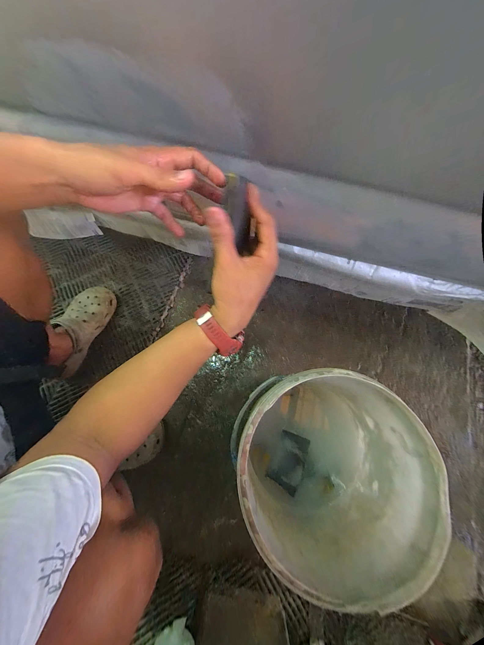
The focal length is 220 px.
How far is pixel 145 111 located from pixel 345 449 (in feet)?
2.399

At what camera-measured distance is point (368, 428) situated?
0.457m

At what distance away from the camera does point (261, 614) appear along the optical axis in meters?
0.436

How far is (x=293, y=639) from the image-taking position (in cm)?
42.4

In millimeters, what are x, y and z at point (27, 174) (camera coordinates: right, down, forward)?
(-208, -143, 210)

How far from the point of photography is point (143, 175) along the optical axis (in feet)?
0.684

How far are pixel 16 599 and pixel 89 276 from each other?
73.6 cm

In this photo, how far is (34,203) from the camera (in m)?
0.235

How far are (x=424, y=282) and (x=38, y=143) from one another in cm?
61.0

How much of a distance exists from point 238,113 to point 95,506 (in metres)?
0.444

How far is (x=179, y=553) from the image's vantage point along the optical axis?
51.1 cm

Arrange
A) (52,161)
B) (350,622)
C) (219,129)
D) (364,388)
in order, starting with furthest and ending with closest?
(350,622) > (364,388) > (219,129) > (52,161)

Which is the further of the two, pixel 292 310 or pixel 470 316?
pixel 292 310

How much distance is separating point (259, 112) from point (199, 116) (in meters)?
0.071

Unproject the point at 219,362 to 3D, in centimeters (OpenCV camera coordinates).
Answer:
(-6.8, 12.0, 65.7)

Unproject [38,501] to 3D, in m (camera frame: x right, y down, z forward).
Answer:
(-0.173, 0.152, 0.184)

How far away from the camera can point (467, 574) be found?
19.59 inches

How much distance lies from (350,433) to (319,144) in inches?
24.48

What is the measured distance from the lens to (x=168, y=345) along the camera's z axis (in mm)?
283

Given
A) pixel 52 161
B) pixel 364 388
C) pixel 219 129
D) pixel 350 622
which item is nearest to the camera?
pixel 52 161

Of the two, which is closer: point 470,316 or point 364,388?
point 364,388

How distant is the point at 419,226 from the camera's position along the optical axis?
31.8cm
